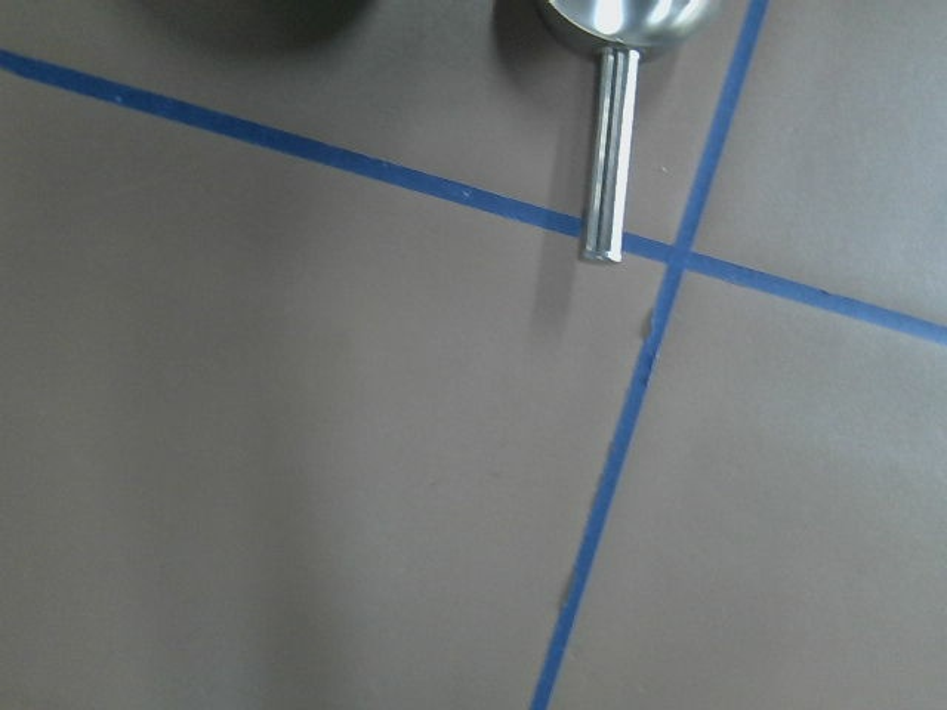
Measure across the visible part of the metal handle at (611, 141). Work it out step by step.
Actual size: about 9.6 cm
Edges: (600, 261), (621, 47)
Size in pixels = sqrt((621 - 600)^2 + (261 - 47)^2) = 215 px
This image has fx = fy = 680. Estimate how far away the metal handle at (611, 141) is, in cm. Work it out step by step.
Distance from the camera = focal length * actual size / size in pixels = 680 * 9.6 / 215 = 30.4 cm
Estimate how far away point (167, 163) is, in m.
0.325
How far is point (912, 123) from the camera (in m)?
0.371
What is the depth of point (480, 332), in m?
0.354
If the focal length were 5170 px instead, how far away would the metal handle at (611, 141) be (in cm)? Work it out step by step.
Distance from the camera = focal length * actual size / size in pixels = 5170 * 9.6 / 215 = 230.8 cm
